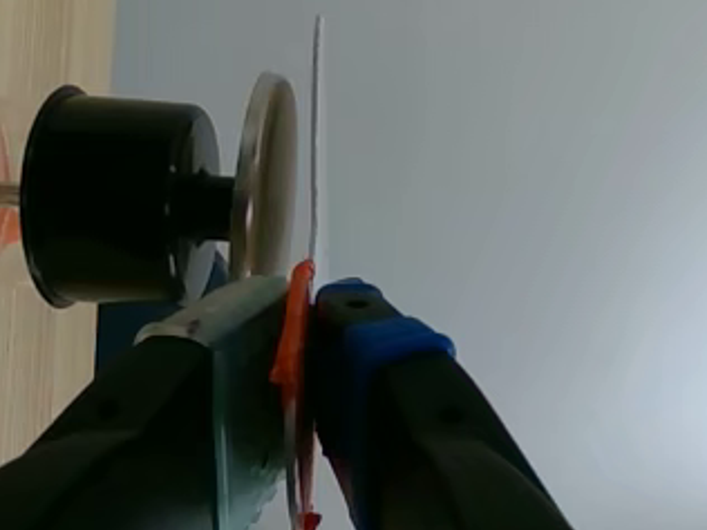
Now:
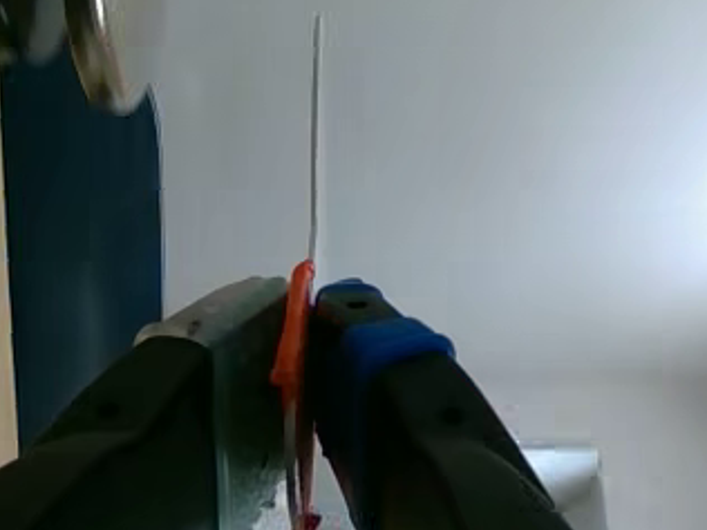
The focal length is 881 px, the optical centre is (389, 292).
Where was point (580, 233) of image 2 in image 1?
[645, 420]
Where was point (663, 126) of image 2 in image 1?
out of view
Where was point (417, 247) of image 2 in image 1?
hidden
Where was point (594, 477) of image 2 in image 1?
out of view
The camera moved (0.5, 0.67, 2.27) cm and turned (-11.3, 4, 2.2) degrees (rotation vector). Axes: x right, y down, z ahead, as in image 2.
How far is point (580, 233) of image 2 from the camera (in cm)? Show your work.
Match in image 1: (645, 420)
Lens distortion: small
Without the rotation = (645, 420) rotated by (11.3, -4, -2.2) degrees = (579, 236)
Disparity in y = 236 - 233 = 3 px, too small to triangulate
Estimated depth ≈ 214.0 cm
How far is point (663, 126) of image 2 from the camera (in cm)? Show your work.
Match in image 1: out of view, so can't triangulate
Estimated depth ≈ 175.3 cm
